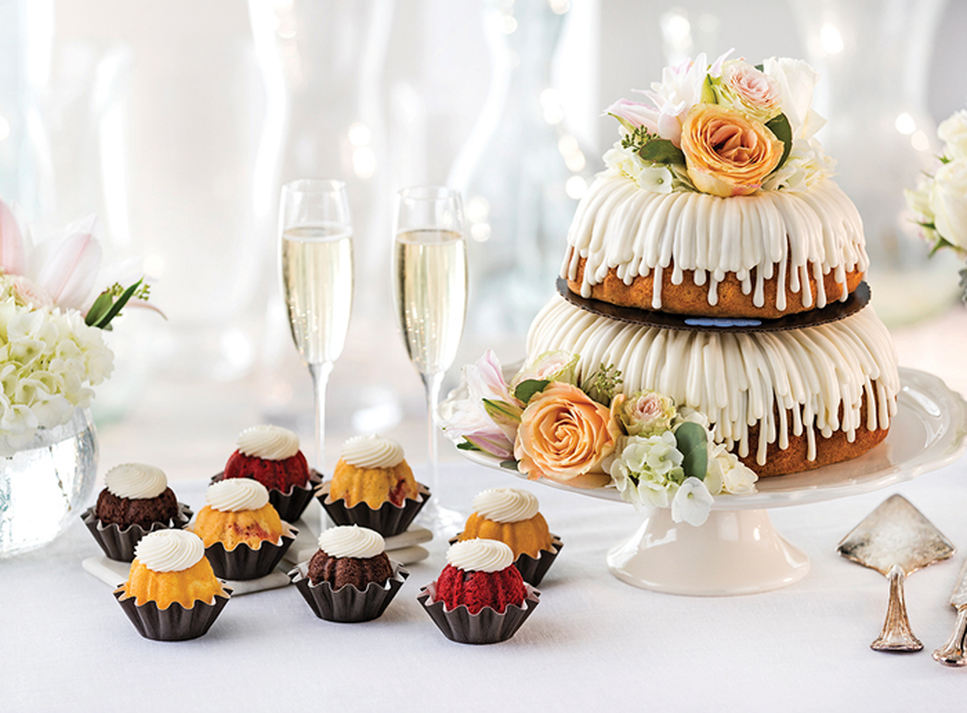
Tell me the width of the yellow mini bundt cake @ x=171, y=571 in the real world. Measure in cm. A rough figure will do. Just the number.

5

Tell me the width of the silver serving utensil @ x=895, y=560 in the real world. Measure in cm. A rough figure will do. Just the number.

7

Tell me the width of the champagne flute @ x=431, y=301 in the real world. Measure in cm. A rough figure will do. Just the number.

5

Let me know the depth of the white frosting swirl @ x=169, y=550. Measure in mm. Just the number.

1046

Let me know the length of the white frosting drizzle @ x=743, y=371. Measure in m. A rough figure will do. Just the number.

0.23

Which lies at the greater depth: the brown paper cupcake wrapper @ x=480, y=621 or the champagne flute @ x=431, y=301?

champagne flute

